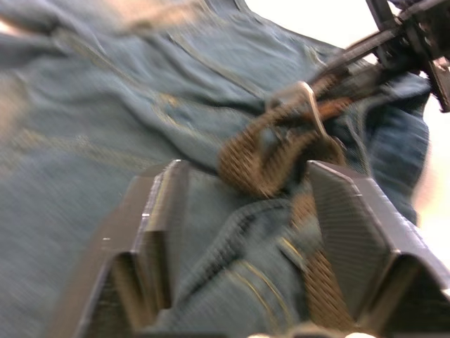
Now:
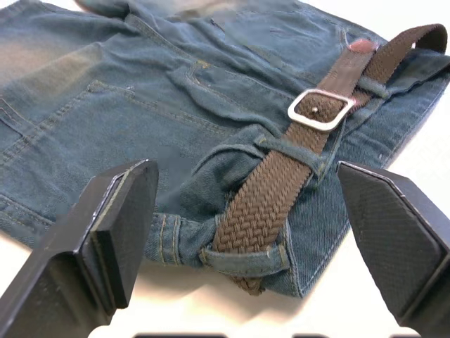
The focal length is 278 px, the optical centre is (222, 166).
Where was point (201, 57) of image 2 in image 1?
[164, 90]
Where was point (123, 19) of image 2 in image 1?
[49, 34]
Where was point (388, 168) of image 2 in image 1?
hidden
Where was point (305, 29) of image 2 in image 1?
[273, 49]
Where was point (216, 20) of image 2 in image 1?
[174, 36]
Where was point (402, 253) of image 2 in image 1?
on the gripper
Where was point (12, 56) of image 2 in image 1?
out of view
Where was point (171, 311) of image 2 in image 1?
out of view
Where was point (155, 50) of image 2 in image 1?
[104, 81]
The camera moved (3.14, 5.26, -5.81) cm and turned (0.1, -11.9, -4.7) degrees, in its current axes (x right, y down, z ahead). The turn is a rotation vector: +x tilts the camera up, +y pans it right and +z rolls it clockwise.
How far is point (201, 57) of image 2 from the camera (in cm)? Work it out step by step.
Match in image 1: (164, 90)
Lens distortion: small
Without the rotation = (164, 90) rotated by (-0.1, 11.9, 4.7) degrees = (229, 90)
Disparity in y = 90 - 57 = 33 px
Pixels from centre = 90 - 166 = -76 px
Depth = (focal length * move down - pixels from centre * move ahead) / disparity = (278 * 5.26 - (-76) * (-5.81)) / 33 = (1462.28 - 441.56) / 33 = 1020.72 / 33 = 30.9 cm
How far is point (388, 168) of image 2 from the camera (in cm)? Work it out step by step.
Match in image 1: hidden, so can't triangulate
Estimated depth: about 22.3 cm
